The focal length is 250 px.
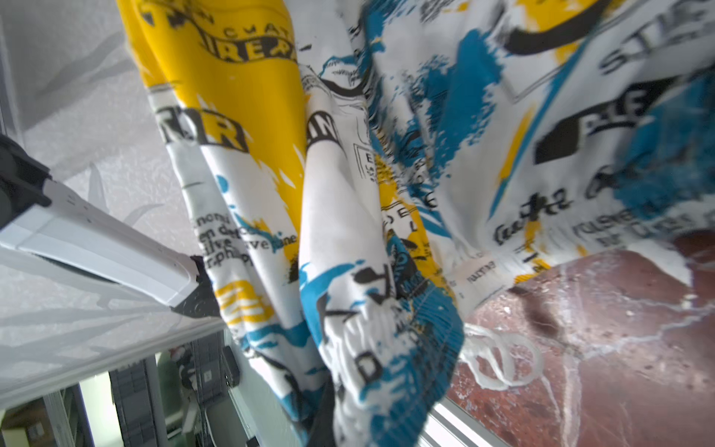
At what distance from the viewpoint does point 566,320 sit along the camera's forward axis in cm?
15.1

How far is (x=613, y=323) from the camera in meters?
0.14

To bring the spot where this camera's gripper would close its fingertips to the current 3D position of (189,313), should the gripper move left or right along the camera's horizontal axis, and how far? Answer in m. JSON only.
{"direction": "left", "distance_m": 0.244}

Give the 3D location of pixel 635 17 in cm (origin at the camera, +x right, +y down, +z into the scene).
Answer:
(11.4, -7.7, 10.0)

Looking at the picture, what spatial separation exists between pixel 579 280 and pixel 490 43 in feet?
0.44

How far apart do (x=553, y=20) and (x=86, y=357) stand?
989 millimetres

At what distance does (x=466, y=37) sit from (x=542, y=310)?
0.535 ft

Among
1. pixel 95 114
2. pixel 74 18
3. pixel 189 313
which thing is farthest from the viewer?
pixel 95 114

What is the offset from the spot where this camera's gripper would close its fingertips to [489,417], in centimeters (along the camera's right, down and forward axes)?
(10.9, 8.8, 9.7)

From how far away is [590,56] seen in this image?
0.11 m

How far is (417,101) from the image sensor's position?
6.74 inches

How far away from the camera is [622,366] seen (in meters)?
0.14

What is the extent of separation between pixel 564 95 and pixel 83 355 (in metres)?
0.98

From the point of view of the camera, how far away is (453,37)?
15.2 cm

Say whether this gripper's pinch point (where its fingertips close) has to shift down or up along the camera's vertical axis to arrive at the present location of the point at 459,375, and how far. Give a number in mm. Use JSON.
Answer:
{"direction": "down", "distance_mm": 66}

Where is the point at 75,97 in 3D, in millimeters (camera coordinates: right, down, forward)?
(-508, -220, 465)

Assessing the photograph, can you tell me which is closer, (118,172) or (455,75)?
(455,75)

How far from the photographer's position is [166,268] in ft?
1.11

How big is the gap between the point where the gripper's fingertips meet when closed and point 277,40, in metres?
0.12

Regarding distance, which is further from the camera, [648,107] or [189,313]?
[189,313]

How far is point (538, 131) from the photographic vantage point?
0.13 meters

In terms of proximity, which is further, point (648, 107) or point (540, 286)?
point (540, 286)

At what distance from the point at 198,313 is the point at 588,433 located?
1.481 ft

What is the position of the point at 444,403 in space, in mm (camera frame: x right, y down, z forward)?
(84, 148, 221)

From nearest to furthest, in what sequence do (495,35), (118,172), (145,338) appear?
(495,35) < (118,172) < (145,338)

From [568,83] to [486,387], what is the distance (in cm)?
19.3

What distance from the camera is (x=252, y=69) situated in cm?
9.4
